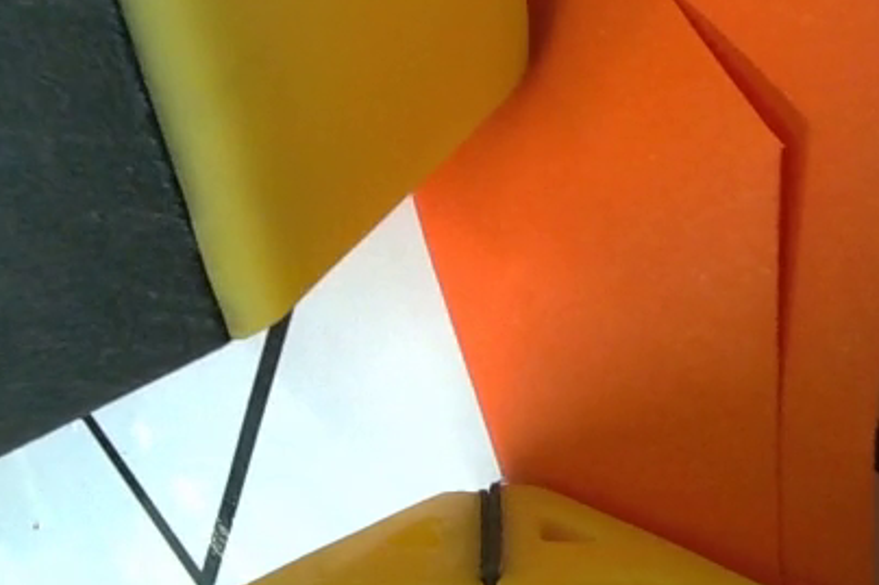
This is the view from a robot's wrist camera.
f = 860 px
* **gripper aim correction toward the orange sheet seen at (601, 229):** 1 centimetre to the right / 3 centimetres up
